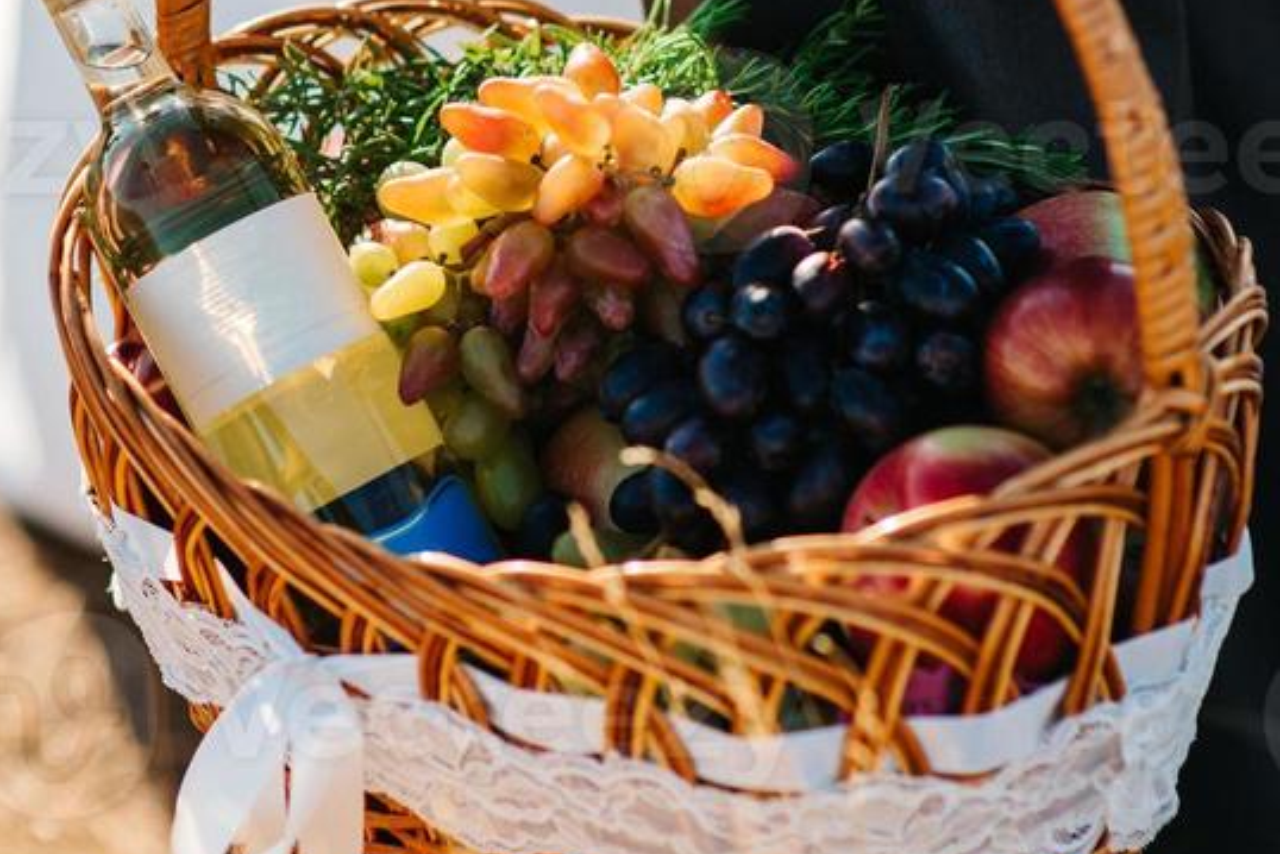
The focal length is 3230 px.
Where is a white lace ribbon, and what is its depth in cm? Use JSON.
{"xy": [607, 798], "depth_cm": 95.2}
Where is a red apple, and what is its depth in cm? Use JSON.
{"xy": [948, 484], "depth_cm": 97.9}
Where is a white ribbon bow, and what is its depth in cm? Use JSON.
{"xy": [281, 843], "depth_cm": 99.1}
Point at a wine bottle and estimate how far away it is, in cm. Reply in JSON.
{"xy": [234, 265], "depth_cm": 105.0}
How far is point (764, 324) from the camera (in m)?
1.033
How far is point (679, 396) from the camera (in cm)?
104.2
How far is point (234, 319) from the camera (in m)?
1.050
